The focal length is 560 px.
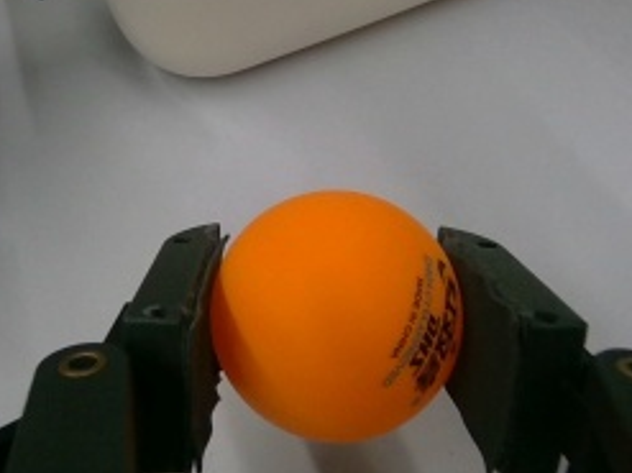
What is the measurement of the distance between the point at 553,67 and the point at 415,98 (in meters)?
0.048

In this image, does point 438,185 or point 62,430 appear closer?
point 62,430

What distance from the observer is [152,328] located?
0.060 m

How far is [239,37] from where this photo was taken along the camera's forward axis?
0.175 metres

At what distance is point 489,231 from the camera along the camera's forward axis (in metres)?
0.161

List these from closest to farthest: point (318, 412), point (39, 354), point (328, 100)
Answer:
point (318, 412) → point (39, 354) → point (328, 100)

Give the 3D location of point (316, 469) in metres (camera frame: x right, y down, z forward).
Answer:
(0.000, 0.054, 0.131)

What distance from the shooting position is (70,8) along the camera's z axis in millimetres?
225

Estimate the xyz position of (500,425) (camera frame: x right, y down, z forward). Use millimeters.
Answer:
(22, 23, 69)

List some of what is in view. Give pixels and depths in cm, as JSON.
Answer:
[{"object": "small orange plastic ball", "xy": [331, 310], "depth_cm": 6.6}]

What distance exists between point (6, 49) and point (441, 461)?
0.713ft

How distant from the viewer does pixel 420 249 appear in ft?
0.239

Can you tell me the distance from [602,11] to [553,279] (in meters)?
0.113

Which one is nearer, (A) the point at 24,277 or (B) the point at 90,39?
(A) the point at 24,277

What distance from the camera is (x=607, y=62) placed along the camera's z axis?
0.192m

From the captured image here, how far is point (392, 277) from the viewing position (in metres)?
0.069

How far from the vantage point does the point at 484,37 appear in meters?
0.202

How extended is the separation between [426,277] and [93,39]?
7.68 inches
